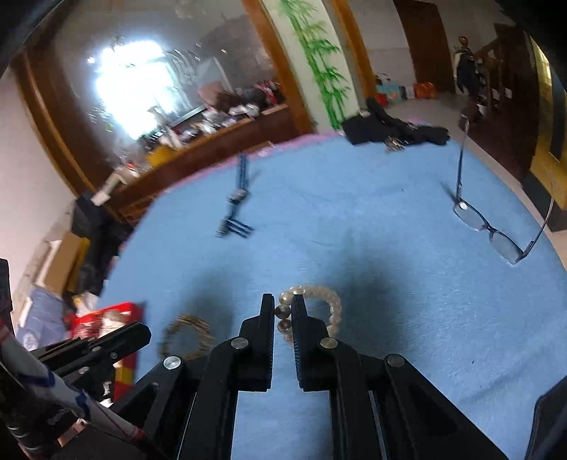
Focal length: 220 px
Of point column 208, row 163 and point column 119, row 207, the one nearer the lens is point column 208, row 163.
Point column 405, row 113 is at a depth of 89 in.
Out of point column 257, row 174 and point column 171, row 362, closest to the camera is point column 171, row 362.
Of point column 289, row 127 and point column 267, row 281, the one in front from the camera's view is point column 267, row 281.
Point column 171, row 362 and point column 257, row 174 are 19 in apart.
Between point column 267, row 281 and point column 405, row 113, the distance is 128 in.
